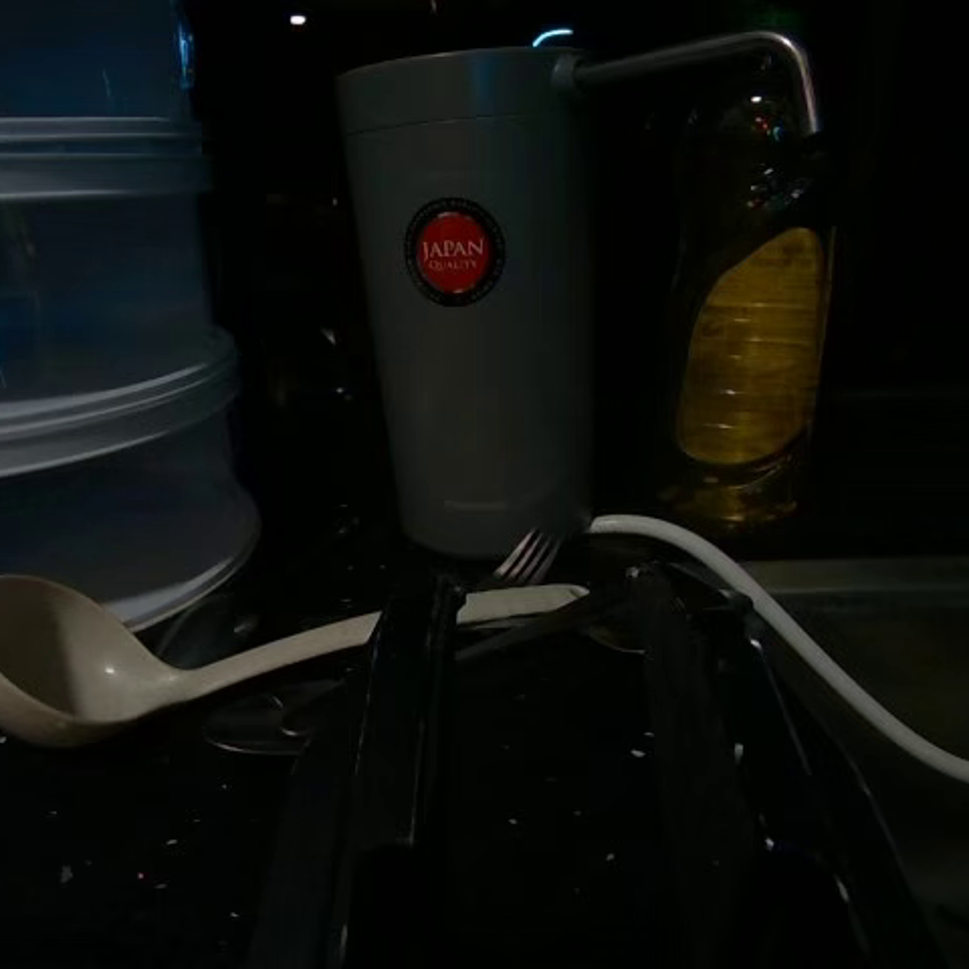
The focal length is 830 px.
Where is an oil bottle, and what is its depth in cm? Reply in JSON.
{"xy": [749, 293], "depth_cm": 45.1}
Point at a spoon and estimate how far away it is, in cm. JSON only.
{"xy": [53, 667], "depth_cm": 32.3}
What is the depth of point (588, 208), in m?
0.39
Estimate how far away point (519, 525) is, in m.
0.42
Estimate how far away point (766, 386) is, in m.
0.46
